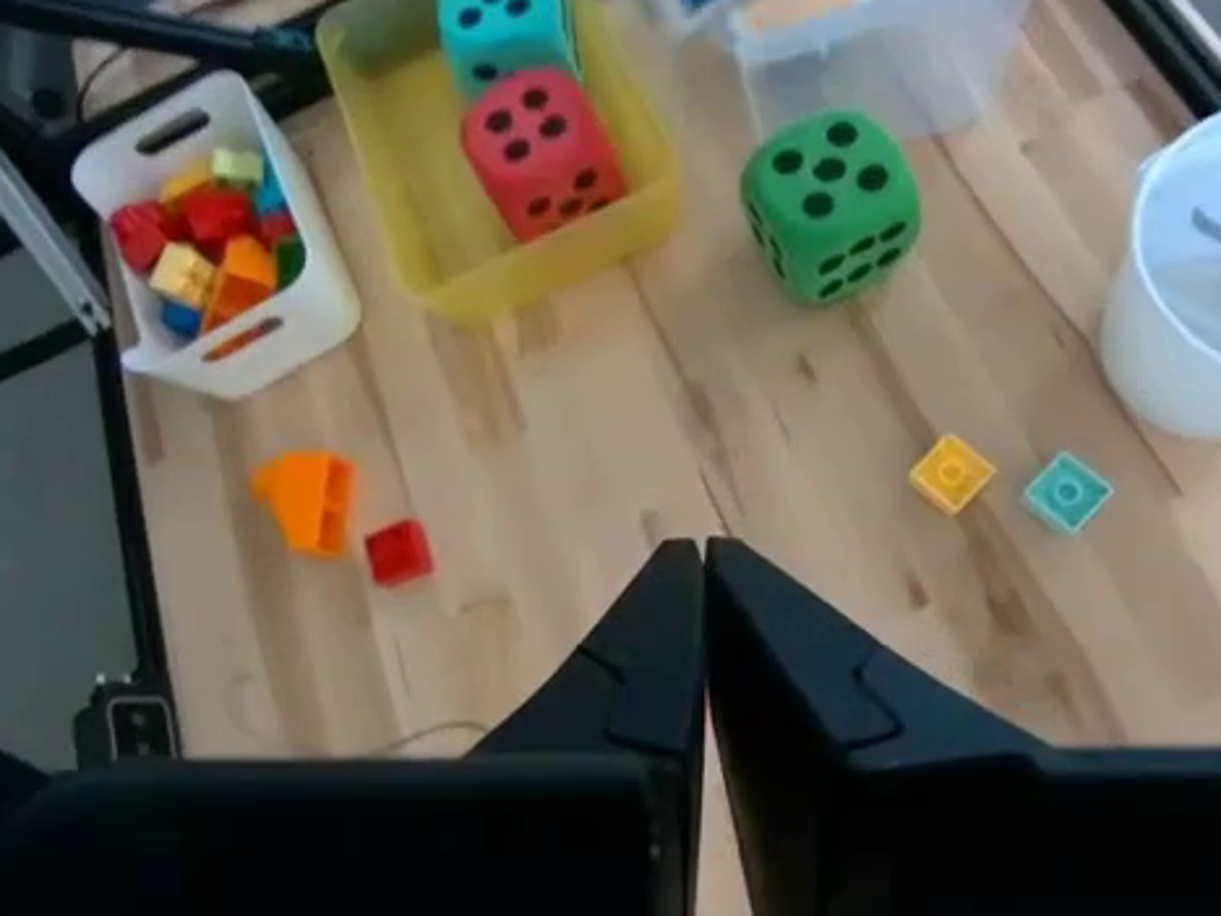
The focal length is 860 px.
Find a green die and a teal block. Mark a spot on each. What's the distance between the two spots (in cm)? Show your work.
Green die: pixel (833, 210), depth ≈ 45.4 cm
Teal block: pixel (1065, 497), depth ≈ 44.5 cm
Difference across the image ≈ 19.4 cm
Depth difference = 45.4 - 44.5 = 0.9 cm
Distance = √(difference across the image² + depth difference²) = √(19.4² + 0.9²) = 19.4 cm
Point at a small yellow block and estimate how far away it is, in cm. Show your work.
Pixel: (948, 473)
Edge pixels: (928, 500), (974, 450)
Apparent span = √((974 - 928)² + (500 - 450)²) = 68 px
Physical span ≈ 3.8 cm
Distance from the camera = focal length · physical span / apparent span = 860 · 3.8 / 68 = 48.1 cm
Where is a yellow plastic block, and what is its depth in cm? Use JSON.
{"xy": [236, 163], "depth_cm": 59.6}
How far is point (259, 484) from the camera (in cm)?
53.7
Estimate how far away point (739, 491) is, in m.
0.499
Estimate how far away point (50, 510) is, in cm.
162.1
